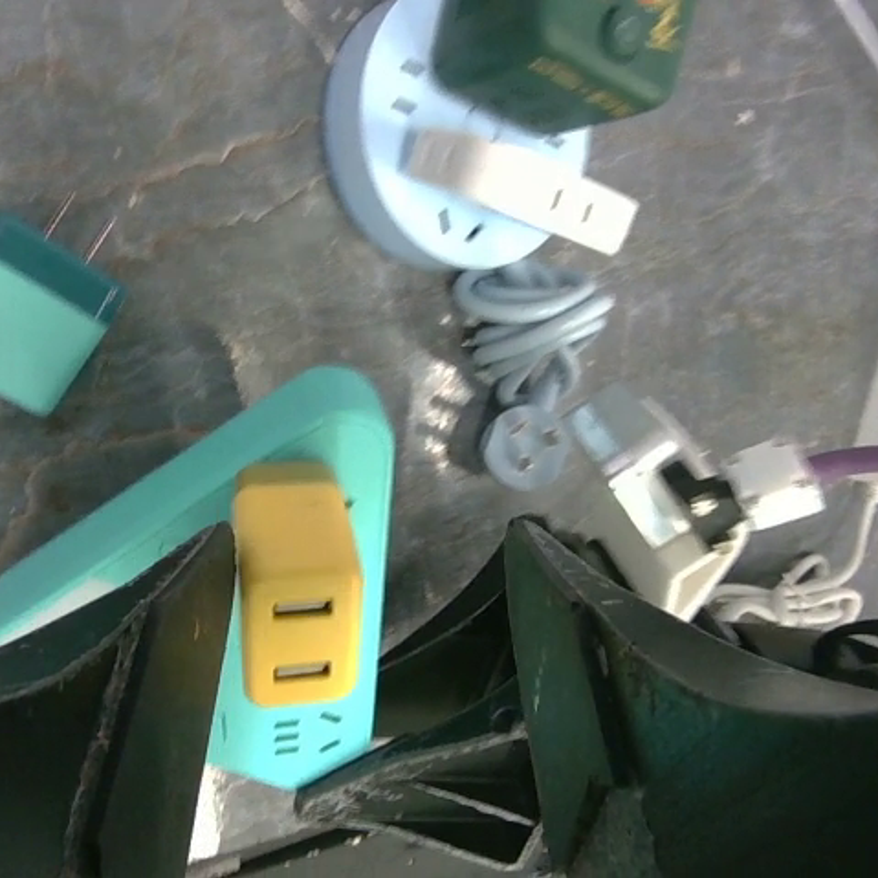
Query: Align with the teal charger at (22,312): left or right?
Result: Left.
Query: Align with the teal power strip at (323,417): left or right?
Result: Left.
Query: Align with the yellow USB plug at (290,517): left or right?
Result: Left.
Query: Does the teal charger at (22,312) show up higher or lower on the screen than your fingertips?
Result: Higher.
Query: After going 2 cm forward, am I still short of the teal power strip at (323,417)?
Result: Yes.
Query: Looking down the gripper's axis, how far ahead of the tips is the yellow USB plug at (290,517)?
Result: Approximately 0.7 cm.
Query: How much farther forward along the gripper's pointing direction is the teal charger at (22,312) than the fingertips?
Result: Approximately 7.2 cm.
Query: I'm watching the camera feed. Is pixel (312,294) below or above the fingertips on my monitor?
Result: Above.
